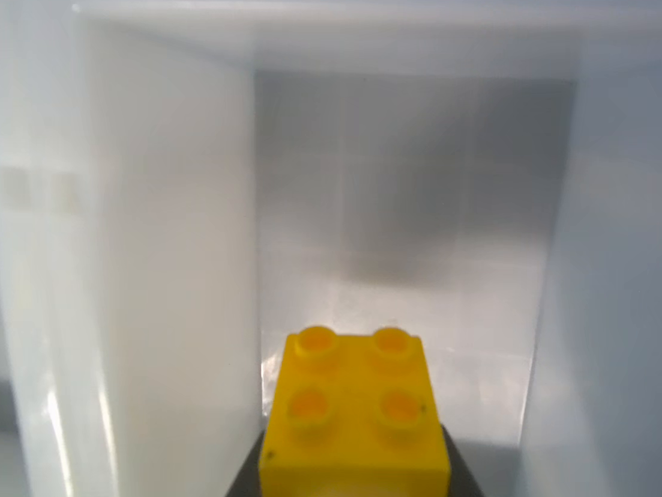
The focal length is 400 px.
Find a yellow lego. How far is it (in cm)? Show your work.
Location: (353, 458)
Edges: (260, 463), (449, 468)
Size in pixels = sqrt((449 - 260)^2 + (468 - 463)^2) = 189 px
Real size ≈ 3.2 cm
Depth = focal length * real size / size in pixels = 400 * 3.2 / 189 = 6.8 cm
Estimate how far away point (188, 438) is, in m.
0.10
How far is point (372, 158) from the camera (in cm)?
13.3
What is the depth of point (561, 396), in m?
0.12
